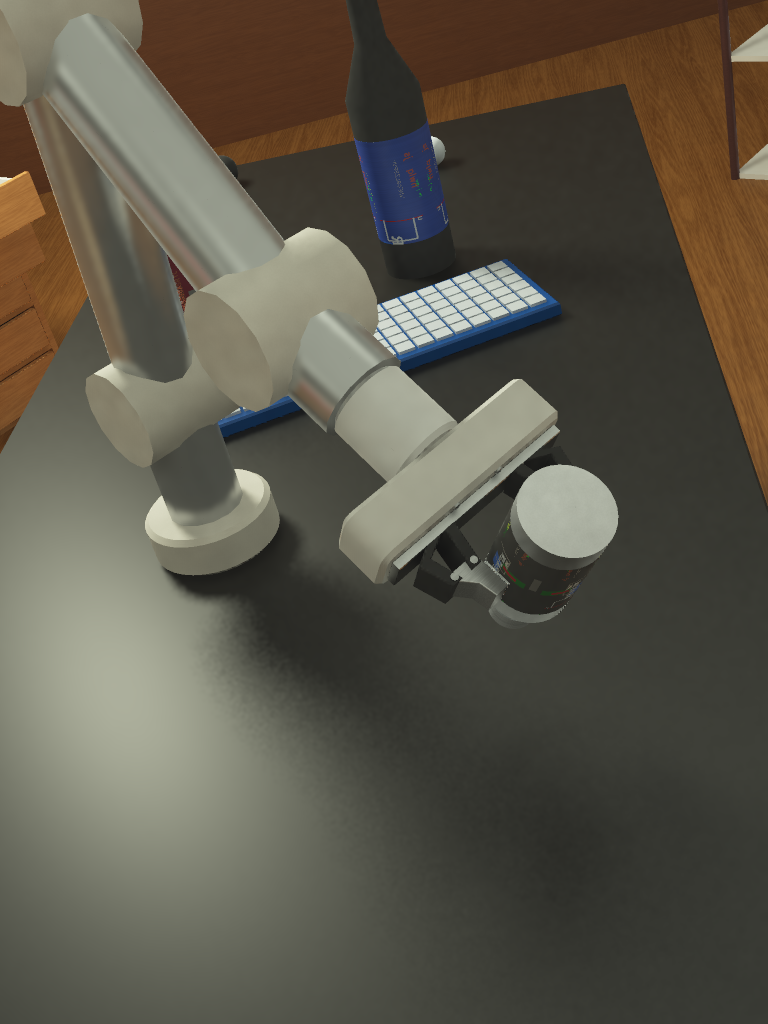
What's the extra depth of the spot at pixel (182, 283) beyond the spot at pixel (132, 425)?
34.6 cm
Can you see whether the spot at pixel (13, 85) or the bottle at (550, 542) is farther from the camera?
the spot at pixel (13, 85)
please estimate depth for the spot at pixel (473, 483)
68.9 cm
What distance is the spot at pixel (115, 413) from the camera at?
90.7 cm
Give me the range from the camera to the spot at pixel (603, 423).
101.4 cm
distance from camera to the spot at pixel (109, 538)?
104.4 cm
